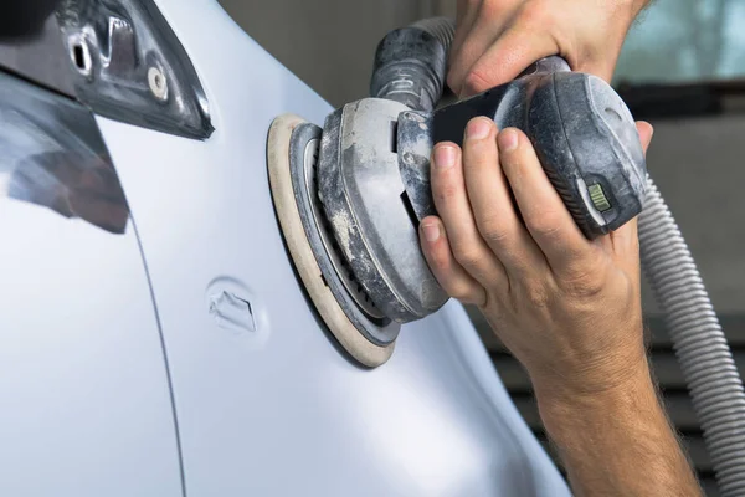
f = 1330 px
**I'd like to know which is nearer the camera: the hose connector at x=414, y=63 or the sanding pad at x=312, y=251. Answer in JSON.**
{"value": "sanding pad"}

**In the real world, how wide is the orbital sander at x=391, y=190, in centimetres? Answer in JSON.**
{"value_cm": 14.8}

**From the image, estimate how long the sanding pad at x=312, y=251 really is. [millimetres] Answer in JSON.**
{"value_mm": 149}

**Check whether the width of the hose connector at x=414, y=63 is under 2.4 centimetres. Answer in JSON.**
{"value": false}

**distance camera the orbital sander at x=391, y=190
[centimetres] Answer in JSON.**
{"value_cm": 75.1}

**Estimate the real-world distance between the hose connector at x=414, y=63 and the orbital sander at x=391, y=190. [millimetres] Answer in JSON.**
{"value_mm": 173}

